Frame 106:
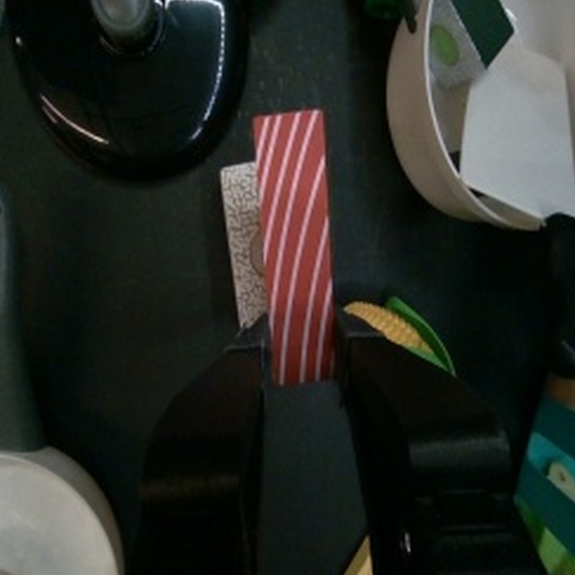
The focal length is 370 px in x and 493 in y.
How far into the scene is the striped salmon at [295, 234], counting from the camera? 13.1 cm
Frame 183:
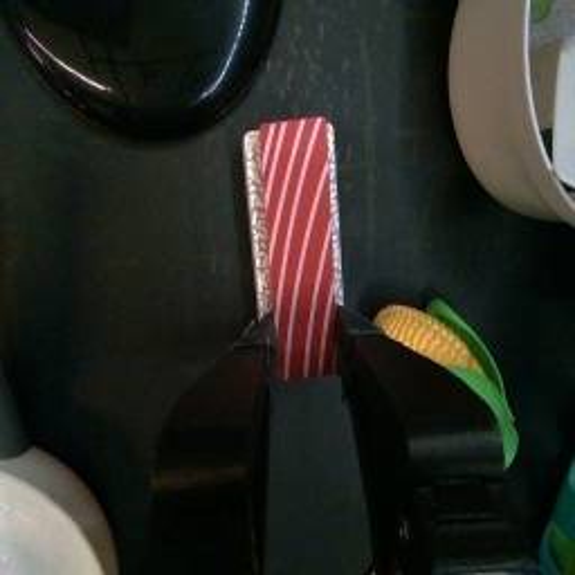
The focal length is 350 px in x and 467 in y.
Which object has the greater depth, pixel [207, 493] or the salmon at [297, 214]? the salmon at [297, 214]
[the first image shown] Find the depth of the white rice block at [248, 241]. 17.9 cm
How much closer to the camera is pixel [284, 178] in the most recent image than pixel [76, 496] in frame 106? 3.5 cm
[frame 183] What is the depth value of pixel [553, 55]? 13.3 cm
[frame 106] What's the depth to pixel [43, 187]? 17.4 cm
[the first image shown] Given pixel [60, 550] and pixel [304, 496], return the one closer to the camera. pixel [60, 550]
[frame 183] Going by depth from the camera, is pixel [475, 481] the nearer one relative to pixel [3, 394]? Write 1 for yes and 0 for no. 1
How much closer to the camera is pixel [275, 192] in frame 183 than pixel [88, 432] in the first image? 5.2 cm
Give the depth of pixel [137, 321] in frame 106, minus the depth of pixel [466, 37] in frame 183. 5.3 cm
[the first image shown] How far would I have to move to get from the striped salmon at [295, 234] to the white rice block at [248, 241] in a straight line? 5.3 cm
